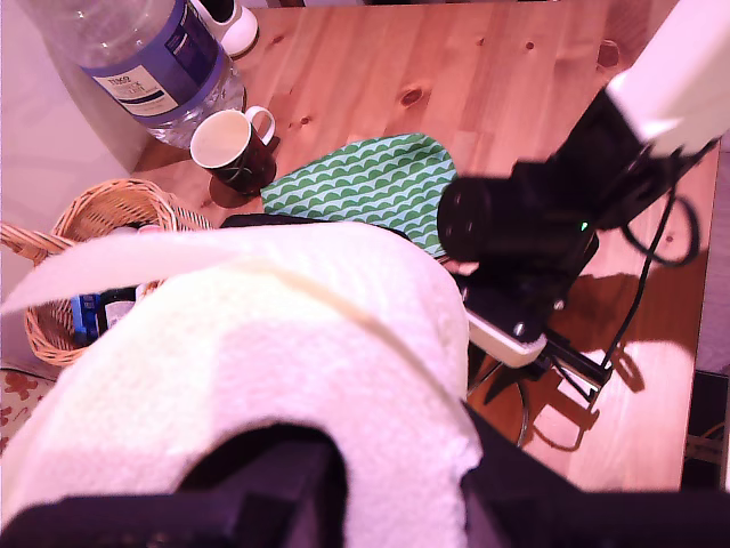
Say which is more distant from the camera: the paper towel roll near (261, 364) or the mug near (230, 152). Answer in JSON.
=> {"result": "mug"}
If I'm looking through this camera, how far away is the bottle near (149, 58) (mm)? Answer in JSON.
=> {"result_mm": 590}
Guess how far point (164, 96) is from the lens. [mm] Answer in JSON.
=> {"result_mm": 632}
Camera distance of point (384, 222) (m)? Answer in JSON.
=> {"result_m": 0.586}
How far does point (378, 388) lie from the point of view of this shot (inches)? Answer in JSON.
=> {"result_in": 3.7}
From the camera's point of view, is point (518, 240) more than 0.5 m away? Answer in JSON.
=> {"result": false}
